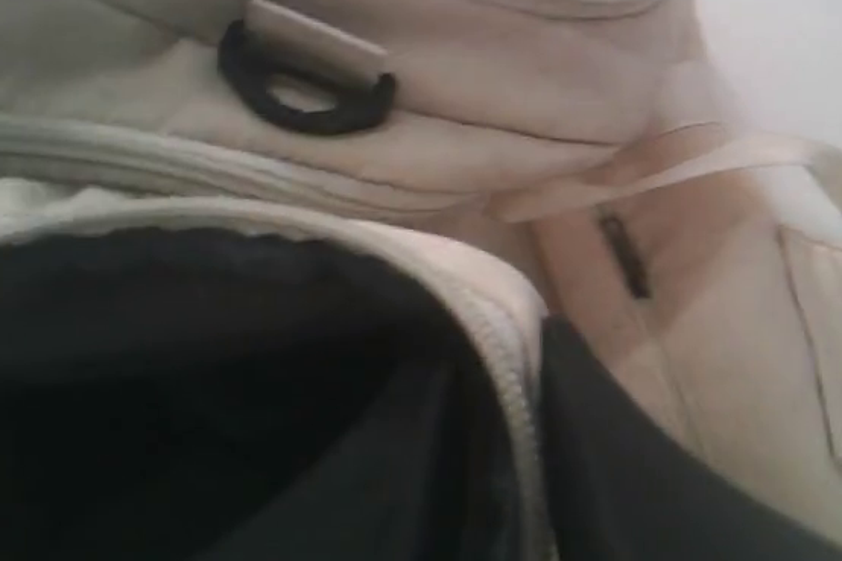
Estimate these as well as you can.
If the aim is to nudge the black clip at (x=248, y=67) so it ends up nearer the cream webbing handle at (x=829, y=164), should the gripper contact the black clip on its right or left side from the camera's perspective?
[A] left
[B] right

A

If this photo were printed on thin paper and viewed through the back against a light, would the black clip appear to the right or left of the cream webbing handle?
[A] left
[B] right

B

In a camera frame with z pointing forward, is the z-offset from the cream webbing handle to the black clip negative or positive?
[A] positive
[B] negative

B

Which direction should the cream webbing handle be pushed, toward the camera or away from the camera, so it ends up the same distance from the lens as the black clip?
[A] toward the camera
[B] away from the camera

A

